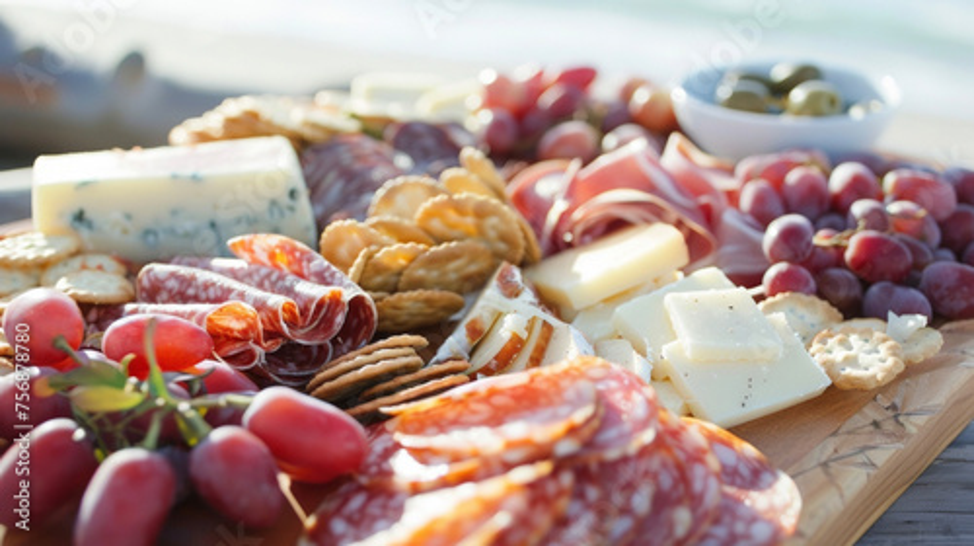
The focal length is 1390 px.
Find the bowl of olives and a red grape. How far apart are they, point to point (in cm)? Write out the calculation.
Bowl of olives: pixel (784, 108), depth ≈ 67.0 cm
Red grape: pixel (306, 433), depth ≈ 39.9 cm
Difference in the image plane ≈ 23.2 cm
Depth difference = 67.0 - 39.9 = 27.1 cm
Distance = sqrt(difference in the image plane^2 + depth difference^2) = sqrt(23.2^2 + 27.1^2) = 35.7 cm
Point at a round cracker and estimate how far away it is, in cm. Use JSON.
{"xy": [474, 223], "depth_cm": 52.7}
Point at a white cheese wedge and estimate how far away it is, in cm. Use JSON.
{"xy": [174, 197], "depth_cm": 55.0}
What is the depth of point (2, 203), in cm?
65.2
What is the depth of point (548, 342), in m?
0.484
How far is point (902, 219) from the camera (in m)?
0.546
